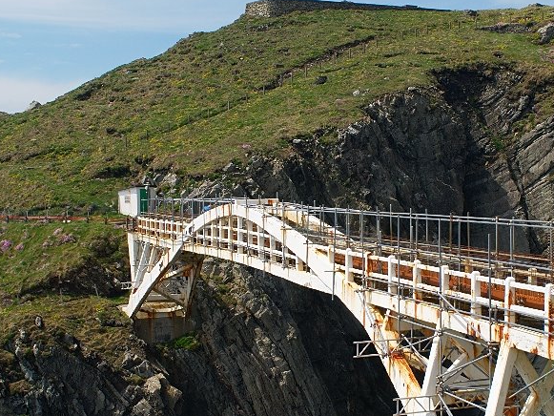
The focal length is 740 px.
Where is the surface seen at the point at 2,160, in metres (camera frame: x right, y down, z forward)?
(-19.42, -3.31, 54.76)

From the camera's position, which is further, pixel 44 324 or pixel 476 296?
pixel 44 324

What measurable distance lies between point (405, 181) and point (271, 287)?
15.2m

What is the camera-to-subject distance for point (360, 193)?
41.7 metres

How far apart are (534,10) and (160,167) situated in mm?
51733

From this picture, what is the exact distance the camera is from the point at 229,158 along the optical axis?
40.5 meters

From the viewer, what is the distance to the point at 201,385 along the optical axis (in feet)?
90.4

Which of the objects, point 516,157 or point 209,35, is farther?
point 209,35

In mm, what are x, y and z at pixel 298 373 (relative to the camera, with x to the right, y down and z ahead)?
(904, 6818, 30147)

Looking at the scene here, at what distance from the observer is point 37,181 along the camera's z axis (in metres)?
48.0

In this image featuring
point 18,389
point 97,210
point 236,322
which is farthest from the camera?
point 97,210

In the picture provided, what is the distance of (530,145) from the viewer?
49.2 metres

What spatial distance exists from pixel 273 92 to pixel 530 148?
66.3ft

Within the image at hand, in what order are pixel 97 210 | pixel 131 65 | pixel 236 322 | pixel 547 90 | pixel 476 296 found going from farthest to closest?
pixel 131 65 → pixel 547 90 → pixel 97 210 → pixel 236 322 → pixel 476 296

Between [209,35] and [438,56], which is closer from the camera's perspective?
[438,56]

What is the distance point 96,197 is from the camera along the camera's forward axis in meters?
44.4

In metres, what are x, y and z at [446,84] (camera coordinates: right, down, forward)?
(12.39, -9.03, 53.17)

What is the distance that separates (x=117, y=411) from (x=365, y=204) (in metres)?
21.4

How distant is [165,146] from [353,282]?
35389mm

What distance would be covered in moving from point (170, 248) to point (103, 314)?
3856 millimetres

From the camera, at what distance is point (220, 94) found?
195 ft

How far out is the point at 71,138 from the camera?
183ft

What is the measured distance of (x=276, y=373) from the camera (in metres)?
29.3
